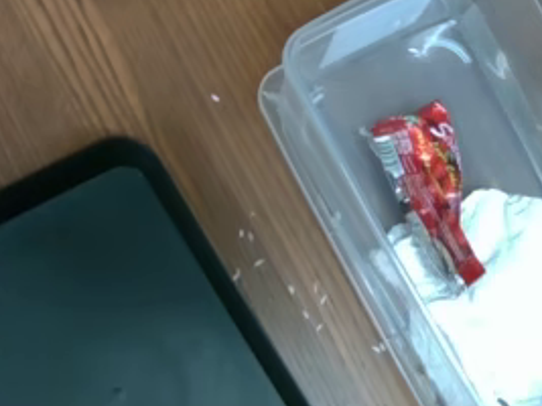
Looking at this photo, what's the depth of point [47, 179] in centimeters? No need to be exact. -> 44cm.
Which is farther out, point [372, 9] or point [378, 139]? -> Point [378, 139].
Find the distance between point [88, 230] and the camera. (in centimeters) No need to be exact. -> 44cm.
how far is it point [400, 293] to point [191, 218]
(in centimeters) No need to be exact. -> 15cm.
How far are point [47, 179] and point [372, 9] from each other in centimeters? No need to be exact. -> 22cm.
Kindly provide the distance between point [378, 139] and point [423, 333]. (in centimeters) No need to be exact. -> 14cm.
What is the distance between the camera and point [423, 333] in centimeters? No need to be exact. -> 45cm.
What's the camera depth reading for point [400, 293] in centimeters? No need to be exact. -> 44cm.
